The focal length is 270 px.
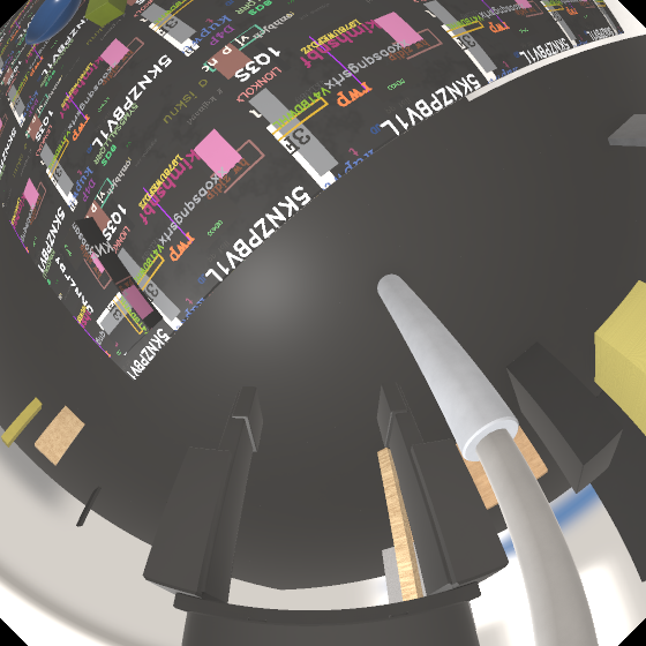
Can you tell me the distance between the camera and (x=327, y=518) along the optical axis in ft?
5.202

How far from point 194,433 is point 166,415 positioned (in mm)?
163

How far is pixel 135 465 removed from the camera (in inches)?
53.93

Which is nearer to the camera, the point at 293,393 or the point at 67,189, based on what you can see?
the point at 67,189

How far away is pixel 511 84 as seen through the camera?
52.0cm

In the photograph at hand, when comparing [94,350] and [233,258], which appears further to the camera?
[94,350]

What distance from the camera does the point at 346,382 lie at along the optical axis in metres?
1.027

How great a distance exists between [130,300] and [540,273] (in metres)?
1.227

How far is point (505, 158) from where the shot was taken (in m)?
0.654

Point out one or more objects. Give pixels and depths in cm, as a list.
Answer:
- box [105,285]: 18.6 cm

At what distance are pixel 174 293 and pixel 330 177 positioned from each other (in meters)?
0.166

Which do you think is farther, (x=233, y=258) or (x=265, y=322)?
(x=265, y=322)

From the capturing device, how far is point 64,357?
0.987 metres

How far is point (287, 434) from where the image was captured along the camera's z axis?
115.7 cm

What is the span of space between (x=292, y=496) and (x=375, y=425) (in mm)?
795

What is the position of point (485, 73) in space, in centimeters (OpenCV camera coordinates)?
(13.9, -21.4, 13.2)

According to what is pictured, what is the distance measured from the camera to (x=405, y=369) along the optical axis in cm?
100.6

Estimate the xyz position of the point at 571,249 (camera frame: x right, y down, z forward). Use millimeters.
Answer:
(1049, -309, 779)
